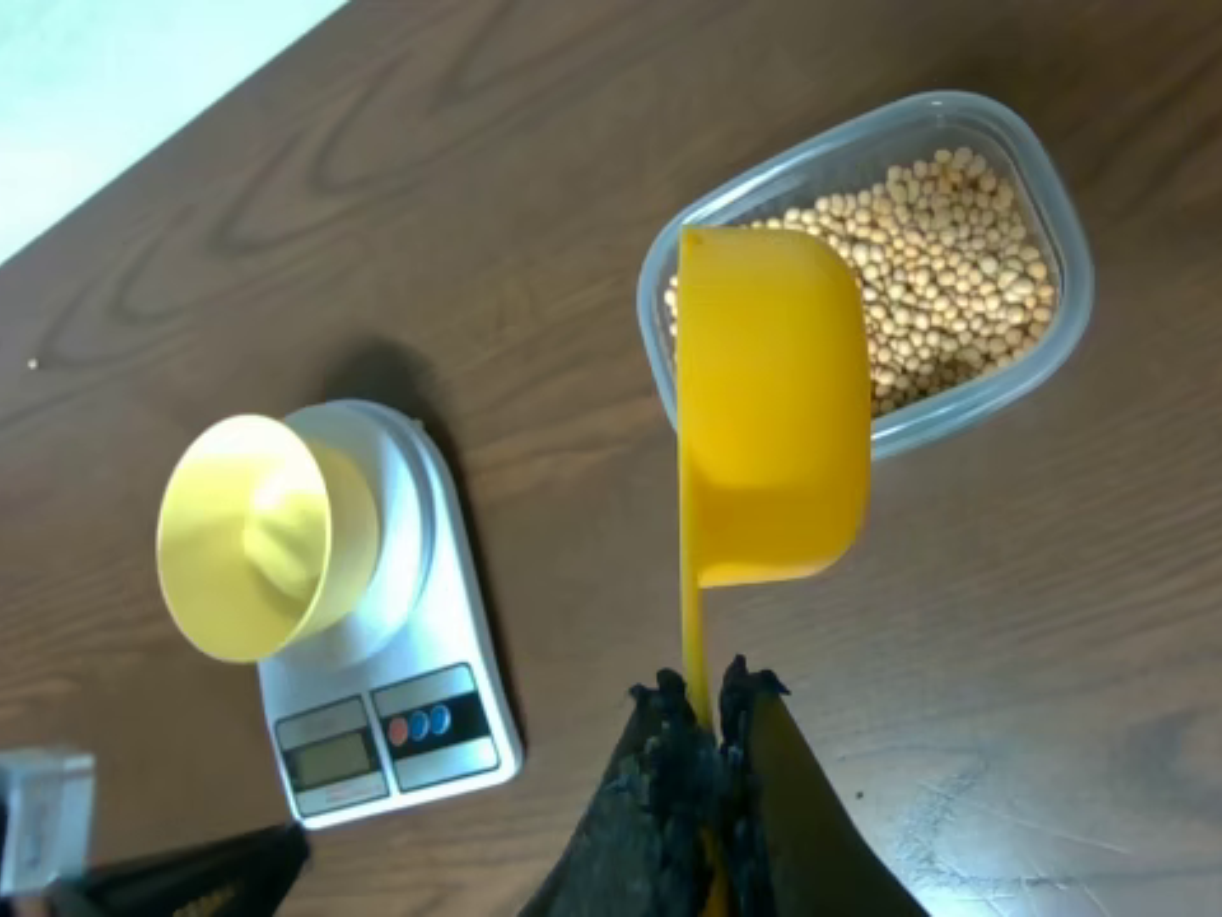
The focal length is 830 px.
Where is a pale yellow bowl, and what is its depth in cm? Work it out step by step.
Location: (266, 536)
Edge pixels: (160, 581), (363, 479)
Size in pixels = sqrt((363 - 160)^2 + (581 - 479)^2) = 227 px
True size ≈ 11.9 cm
Distance from the camera = focal length * true size / size in pixels = 830 * 11.9 / 227 = 43.5 cm
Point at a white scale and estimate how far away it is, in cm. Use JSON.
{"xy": [383, 696], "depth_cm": 42.9}
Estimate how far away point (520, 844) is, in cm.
41.3
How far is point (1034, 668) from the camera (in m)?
0.33
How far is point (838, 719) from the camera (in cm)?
35.7
